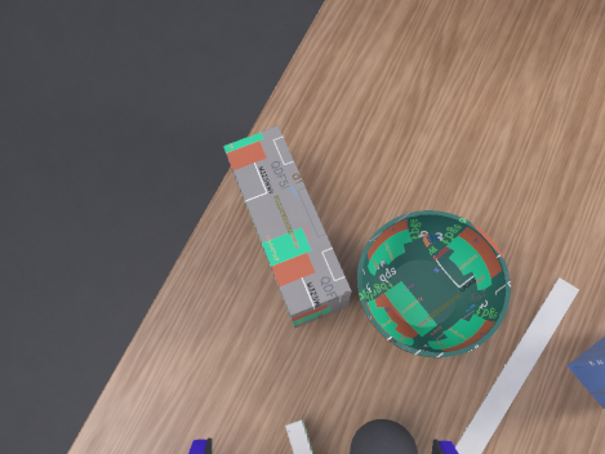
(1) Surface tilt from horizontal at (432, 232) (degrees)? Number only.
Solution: 59
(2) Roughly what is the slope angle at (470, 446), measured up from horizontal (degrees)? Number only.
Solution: 0
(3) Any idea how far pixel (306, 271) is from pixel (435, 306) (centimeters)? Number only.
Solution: 14.3
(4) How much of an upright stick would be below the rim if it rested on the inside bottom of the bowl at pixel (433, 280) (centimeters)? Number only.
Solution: 4.9
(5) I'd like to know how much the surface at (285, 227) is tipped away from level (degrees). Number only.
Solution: 0
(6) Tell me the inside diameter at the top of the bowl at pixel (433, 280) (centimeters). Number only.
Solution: 12.5
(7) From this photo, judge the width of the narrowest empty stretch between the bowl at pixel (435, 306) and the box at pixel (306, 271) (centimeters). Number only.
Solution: 0.8
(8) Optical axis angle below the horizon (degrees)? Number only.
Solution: 70
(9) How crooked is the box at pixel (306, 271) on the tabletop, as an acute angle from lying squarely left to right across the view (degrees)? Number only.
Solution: 68
